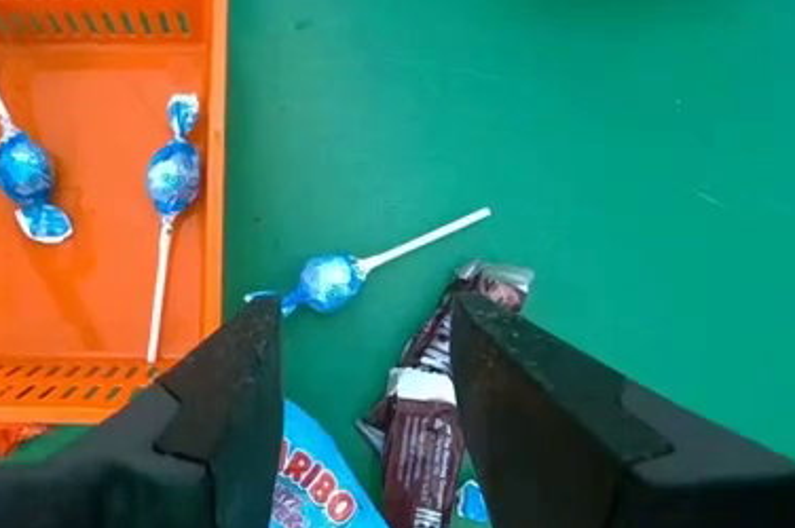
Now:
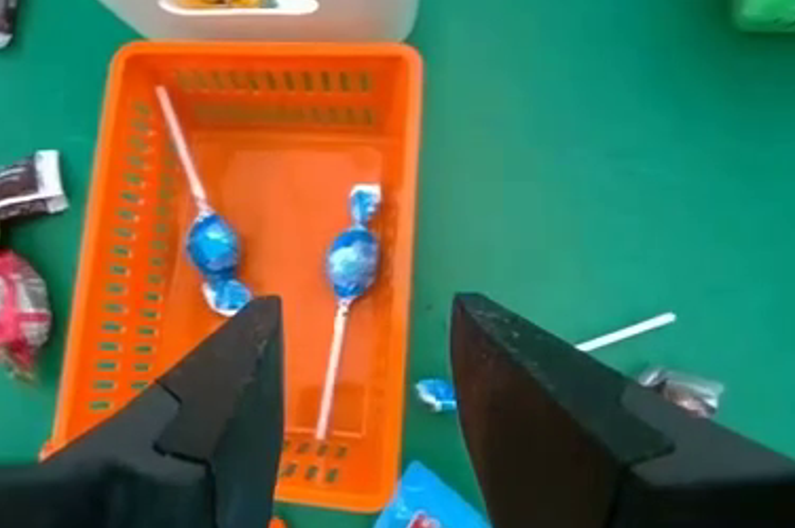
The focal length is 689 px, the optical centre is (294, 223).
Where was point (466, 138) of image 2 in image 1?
[287, 43]
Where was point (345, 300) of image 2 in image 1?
[168, 217]
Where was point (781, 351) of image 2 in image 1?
[583, 237]
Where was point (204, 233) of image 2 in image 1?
[9, 154]
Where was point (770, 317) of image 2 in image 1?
[574, 206]
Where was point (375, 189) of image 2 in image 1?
[193, 98]
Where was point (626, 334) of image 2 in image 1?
[447, 231]
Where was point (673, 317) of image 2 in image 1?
[488, 212]
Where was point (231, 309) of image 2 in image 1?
[53, 237]
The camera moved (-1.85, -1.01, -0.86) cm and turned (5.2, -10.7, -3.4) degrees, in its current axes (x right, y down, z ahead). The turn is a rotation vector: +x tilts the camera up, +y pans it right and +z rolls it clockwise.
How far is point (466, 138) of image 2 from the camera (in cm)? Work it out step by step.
In image 1: (287, 43)
Lens distortion: small
Without the rotation = (287, 43) rotated by (-5.2, 10.7, 3.4) degrees = (425, 110)
Shift in x = 425 - 466 = -41 px
Pixels from centre = 425 - 294 = 131 px
Depth = (focal length × move right - pixels from centre × move ahead) / shift = (689 × (-1.85) - 131 × (-0.86)) / (-41) = (-1274.65 - (-112.66)) / (-41) = -1161.99 / (-41) = 28.3 cm
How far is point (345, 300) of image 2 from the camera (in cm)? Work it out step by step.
In image 1: (168, 217)
Lens distortion: small
Without the rotation = (168, 217) rotated by (-5.2, 10.7, 3.4) degrees = (297, 276)
Shift in x = 297 - 345 = -48 px
Pixels from centre = 297 - 294 = 3 px
Depth = (focal length × move right - pixels from centre × move ahead) / shift = (689 × (-1.85) - 3 × (-0.86)) / (-48) = (-1274.65 - (-2.58)) / (-48) = -1272.07 / (-48) = 26.5 cm
